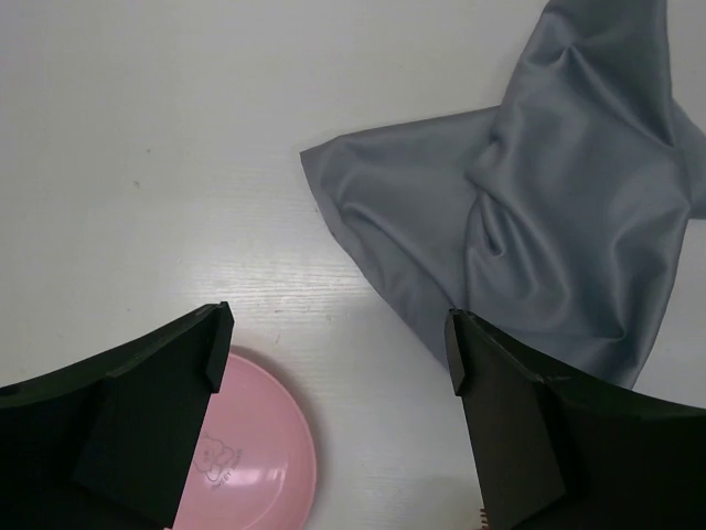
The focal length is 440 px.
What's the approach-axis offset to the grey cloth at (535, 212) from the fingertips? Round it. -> 0.19 m
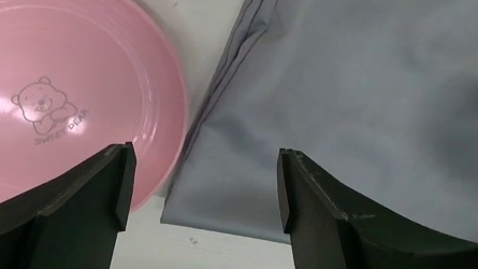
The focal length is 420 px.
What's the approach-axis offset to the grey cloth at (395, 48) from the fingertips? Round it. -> 0.19 m
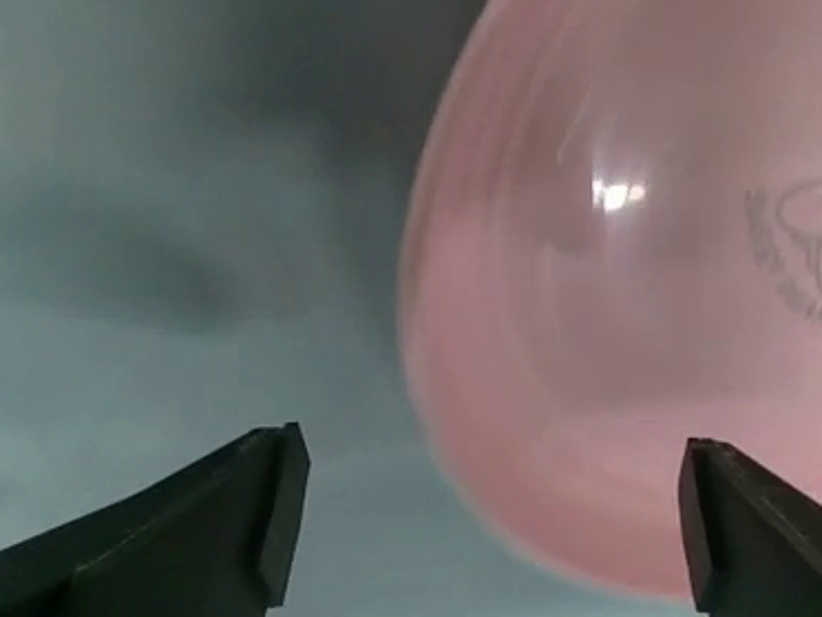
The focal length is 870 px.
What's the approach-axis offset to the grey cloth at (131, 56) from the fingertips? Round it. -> 0.03 m
